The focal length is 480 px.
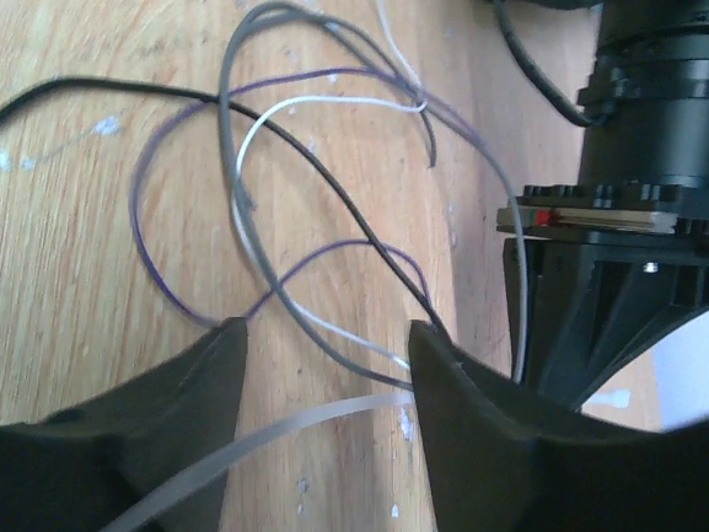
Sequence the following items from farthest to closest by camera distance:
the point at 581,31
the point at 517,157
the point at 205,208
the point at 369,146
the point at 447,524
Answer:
the point at 581,31, the point at 517,157, the point at 369,146, the point at 205,208, the point at 447,524

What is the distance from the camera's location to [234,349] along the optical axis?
126mm

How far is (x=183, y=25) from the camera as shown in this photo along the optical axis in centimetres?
16.4

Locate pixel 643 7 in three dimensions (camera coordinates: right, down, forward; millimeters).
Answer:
(108, -97, 184)

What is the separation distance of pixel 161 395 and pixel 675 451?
0.075 metres

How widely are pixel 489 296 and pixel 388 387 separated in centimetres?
10.9

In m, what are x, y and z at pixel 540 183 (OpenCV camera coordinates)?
(0.143, -0.063, 0.376)

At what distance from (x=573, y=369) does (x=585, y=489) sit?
15.9 centimetres

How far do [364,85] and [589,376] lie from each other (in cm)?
16.5

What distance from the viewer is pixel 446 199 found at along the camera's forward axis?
272mm

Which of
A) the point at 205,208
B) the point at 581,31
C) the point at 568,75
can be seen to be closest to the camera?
the point at 205,208

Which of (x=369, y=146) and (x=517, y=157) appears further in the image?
(x=517, y=157)

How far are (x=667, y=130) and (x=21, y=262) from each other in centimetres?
21.4

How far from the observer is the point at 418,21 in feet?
0.914

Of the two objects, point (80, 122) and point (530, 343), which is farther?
point (530, 343)

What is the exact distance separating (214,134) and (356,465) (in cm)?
13.7

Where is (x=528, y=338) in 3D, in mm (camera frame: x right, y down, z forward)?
(72, 30, 202)

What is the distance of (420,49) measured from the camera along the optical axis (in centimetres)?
27.6

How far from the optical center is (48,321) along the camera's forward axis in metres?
0.121

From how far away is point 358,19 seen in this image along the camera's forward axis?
23.7cm

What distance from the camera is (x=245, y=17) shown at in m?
0.184

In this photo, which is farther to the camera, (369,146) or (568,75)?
(568,75)

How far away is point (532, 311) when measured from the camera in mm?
200
